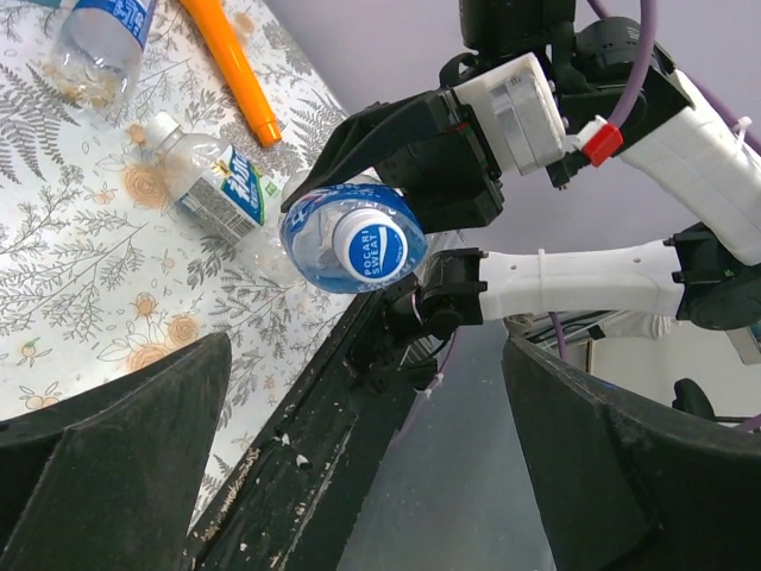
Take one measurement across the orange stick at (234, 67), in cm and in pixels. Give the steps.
True span ≈ 3.6 cm
Edges: (221, 75), (248, 60)
Apparent span = √((248 - 221)² + (75 - 60)²) = 31 px
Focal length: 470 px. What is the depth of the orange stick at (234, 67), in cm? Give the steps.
Depth = focal length · true span / apparent span = 470 · 3.6 / 31 = 54.6 cm
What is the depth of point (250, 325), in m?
0.462
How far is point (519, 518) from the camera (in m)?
0.677
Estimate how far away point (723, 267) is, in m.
0.421
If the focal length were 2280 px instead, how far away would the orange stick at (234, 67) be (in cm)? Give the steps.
Depth = focal length · true span / apparent span = 2280 · 3.6 / 31 = 264.8 cm
